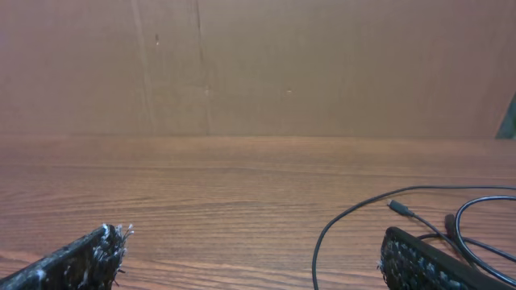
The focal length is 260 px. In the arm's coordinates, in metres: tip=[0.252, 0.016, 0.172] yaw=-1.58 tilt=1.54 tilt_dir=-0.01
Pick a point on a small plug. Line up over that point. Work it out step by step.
Small plug: pixel (397, 206)
Going straight down, the gripper lands: below the picture
Offset right in the picture ≈ 0.200 m
Offset up in the picture ≈ 0.233 m
Picture right, in the arm's axes = (cos(yaw), sin(yaw)) = (cos(-1.58), sin(-1.58)) = (-0.009, -1.000)
Picture up, in the arm's axes = (-sin(yaw), cos(yaw)) = (1.000, -0.009)
Move = offset right × picture right + offset up × picture up = 0.200 × (-0.009, -1.000) + 0.233 × (1.000, -0.009) = (0.231, -0.202) m
New position = tip + move = (0.252, 0.016) + (0.231, -0.202) = (0.483, -0.186) m
Distance to move = √(0.231² + (-0.202)²) = 0.307 m
Lined up already (within 0.02 m)? 0.307 ≥ 0.02, so no
